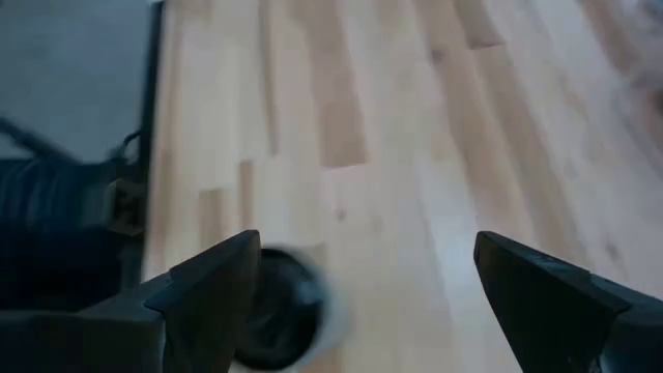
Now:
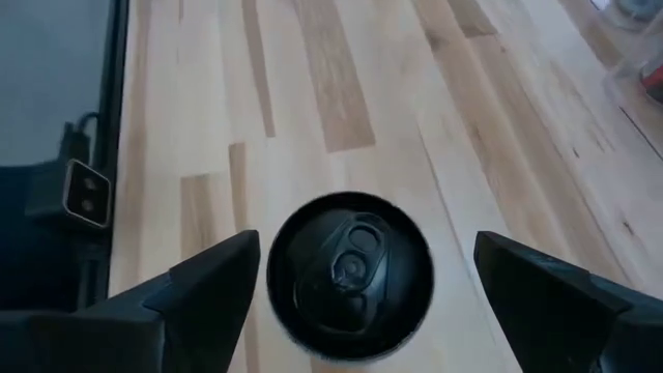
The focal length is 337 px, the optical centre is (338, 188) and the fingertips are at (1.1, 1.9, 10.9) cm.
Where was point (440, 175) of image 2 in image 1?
[426, 194]
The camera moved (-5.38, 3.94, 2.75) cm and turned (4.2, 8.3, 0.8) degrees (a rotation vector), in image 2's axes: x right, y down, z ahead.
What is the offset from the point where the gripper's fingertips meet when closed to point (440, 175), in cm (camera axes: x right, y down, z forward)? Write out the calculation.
Match in image 1: (426, 194)
Lens distortion: small
With the camera's turn undone = (426, 194) rotated by (-4.2, -8.3, -0.8) degrees = (376, 217)
Disparity in x = 376 - 440 = -64 px
Pixels from centre = 376 - 338 = 38 px
Depth = (focal length × move right - pixels from centre × move ahead) / disparity = (337 × (-5.38) - 38 × 2.75) / (-64) = (-1813.06 - 104.5) / (-64) = -1917.56 / (-64) = 30.0 cm
Right of the camera = (x - centre x) × depth / focal length = (440 - 338) × 30.0 / 337 = 9.1 cm
Down from the camera = (y - centre y) × depth / focal length = (175 - 188) × 30.0 / 337 = -1.2 cm
Offset = (right, down, depth) - fingertips = (9.1, -1.2, 30.0) - (1.1, 1.9, 10.9) = (8.0, -3.1, 19.1) cm
Between the fingers? no
